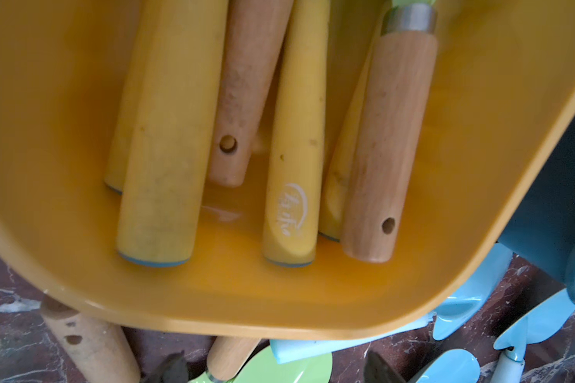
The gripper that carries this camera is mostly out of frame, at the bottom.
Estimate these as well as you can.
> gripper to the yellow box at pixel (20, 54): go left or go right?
left
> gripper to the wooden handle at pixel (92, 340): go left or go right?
left
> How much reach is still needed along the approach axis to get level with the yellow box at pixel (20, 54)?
about 1.1 cm
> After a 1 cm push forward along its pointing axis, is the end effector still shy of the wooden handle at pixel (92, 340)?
yes
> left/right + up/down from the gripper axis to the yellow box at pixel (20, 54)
6.2 cm to the left, then 9.3 cm up
